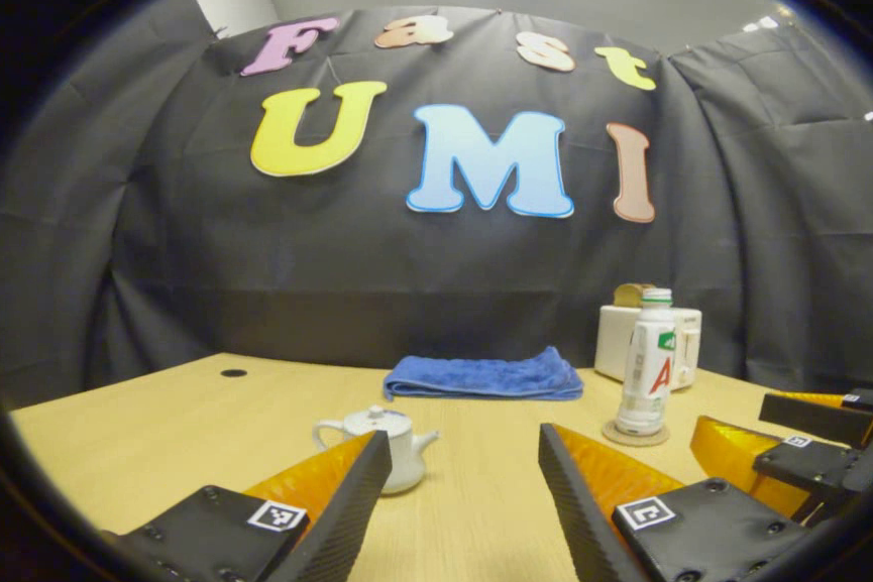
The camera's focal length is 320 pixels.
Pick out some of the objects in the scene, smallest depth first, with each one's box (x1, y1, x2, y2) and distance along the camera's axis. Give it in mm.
1. white teapot: [313, 405, 439, 494], 260 mm
2. white bottle: [615, 288, 677, 436], 340 mm
3. blue towel: [385, 347, 582, 401], 571 mm
4. white toaster: [593, 305, 702, 390], 633 mm
5. colorful letter cutout: [251, 81, 387, 177], 657 mm
6. colorful letter cutout: [406, 105, 574, 218], 719 mm
7. colorful letter cutout: [606, 123, 655, 223], 738 mm

